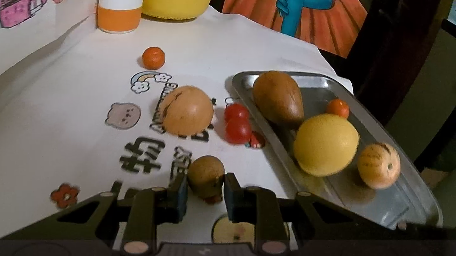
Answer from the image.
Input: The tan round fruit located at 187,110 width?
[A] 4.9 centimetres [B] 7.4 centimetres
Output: A
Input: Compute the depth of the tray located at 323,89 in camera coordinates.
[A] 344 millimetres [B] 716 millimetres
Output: A
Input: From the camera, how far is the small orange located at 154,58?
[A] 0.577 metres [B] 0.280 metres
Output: B
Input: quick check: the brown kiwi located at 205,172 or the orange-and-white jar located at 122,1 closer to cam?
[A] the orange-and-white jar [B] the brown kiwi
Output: B
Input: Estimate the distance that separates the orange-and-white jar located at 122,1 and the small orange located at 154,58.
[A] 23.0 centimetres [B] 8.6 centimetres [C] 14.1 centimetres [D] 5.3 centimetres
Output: C
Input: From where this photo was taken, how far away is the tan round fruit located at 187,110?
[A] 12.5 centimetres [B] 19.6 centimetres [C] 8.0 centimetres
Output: B
